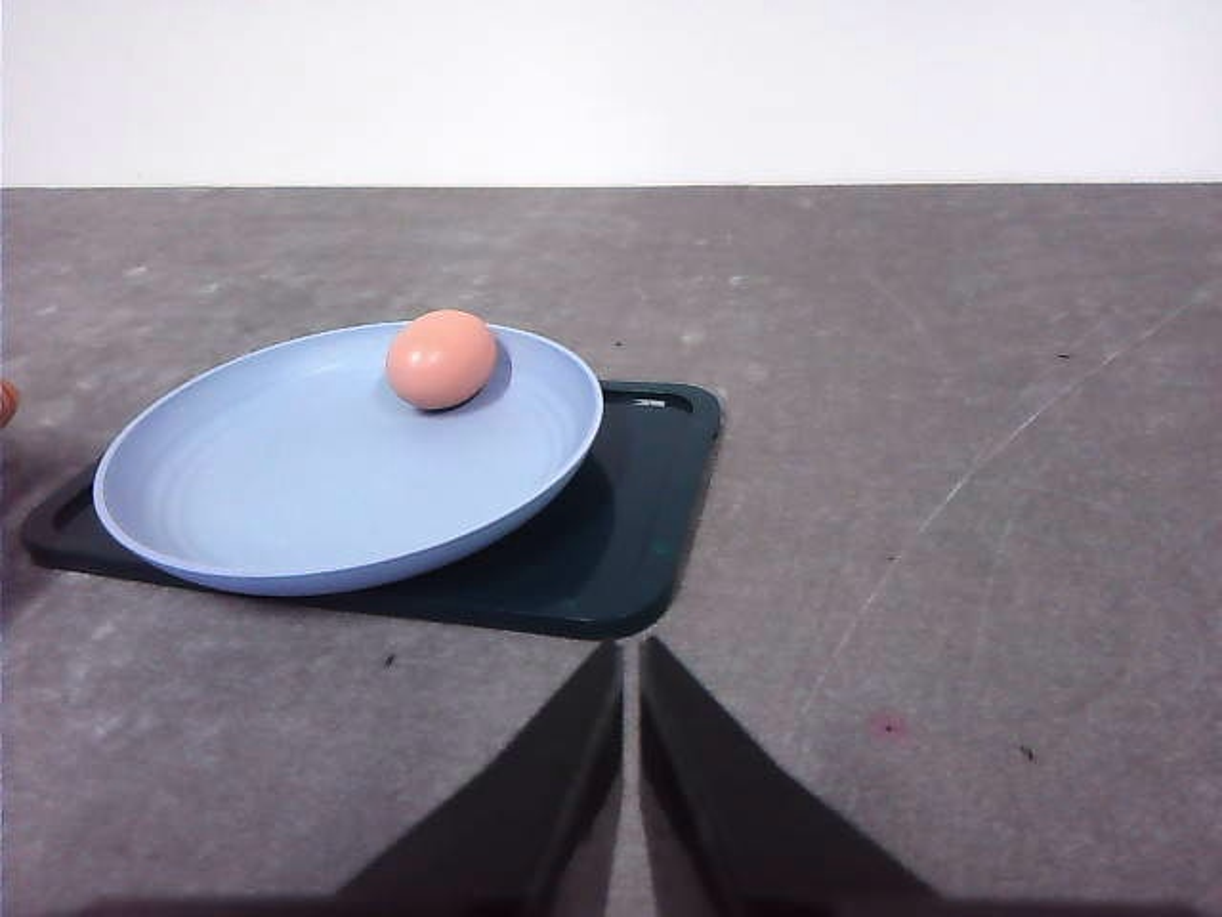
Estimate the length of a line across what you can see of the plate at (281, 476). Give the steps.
Actual span ≈ 18.9 cm
Edges: (98, 513), (602, 405)
Apparent span = √((602 - 98)² + (513 - 405)²) = 515 px
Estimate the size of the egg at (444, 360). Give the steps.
Actual span ≈ 4.9 cm
Edges: (386, 360), (495, 360)
Apparent span = 495 - 386 = 109 px
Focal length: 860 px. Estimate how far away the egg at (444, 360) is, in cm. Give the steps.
Depth = focal length × actual span / apparent span = 860 × 4.9 / 109 = 38.7 cm
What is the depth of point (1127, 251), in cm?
54.0
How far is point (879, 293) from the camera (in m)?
0.51
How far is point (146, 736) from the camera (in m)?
0.27
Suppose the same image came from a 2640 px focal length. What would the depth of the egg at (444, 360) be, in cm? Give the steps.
Depth = focal length × actual span / apparent span = 2640 × 4.9 / 109 = 118.7 cm
